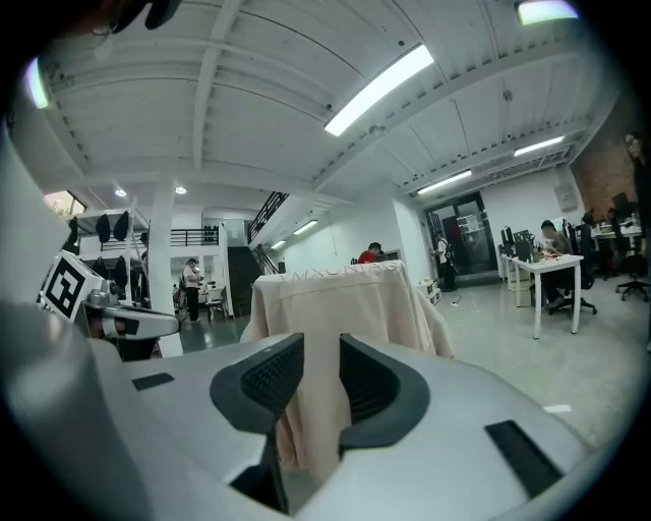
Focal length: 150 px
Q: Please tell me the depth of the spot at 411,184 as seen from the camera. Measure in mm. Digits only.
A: 3225
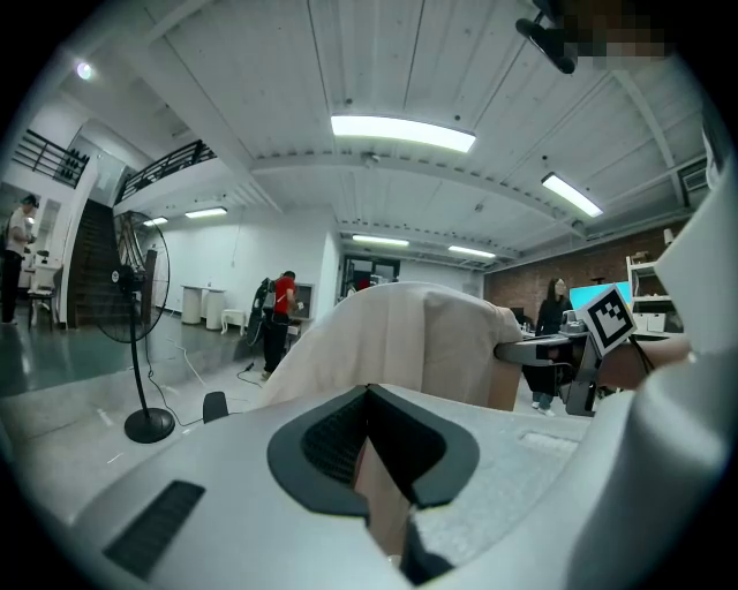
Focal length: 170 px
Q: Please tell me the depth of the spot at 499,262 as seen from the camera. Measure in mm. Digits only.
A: 4183
